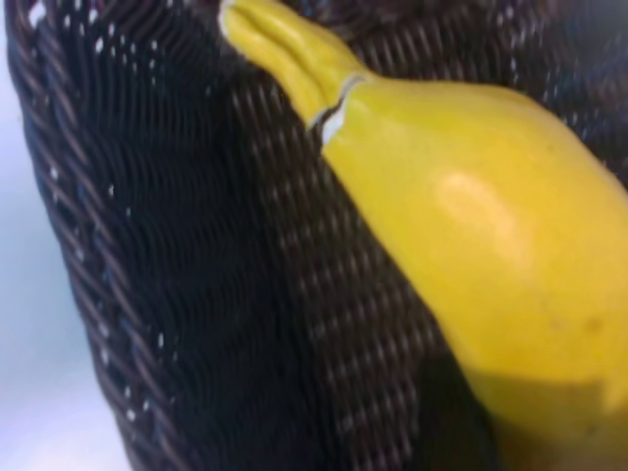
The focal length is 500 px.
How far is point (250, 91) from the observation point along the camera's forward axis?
253 millimetres

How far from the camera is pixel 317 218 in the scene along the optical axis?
252 mm

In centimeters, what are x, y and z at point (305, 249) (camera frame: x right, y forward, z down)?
(-0.6, 25.2, 1.3)

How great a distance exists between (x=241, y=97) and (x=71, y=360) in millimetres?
165

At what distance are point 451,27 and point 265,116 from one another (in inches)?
4.08

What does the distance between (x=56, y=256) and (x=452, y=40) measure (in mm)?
234

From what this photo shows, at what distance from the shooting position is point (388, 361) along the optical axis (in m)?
0.255

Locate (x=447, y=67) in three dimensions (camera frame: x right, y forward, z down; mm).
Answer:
(65, 253, -79)

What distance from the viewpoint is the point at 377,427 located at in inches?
10.03

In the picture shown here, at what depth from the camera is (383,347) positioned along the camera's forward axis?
0.255 metres

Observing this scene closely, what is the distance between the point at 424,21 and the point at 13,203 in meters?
0.232

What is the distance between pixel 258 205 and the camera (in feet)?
0.823

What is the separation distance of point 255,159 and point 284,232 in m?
0.039

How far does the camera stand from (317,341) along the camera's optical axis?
25.3cm

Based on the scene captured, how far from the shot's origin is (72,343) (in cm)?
26.9

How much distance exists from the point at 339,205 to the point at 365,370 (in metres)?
0.084

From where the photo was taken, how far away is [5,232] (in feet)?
0.873

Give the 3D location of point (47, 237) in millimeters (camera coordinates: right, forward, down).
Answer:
(-143, 269, 7)
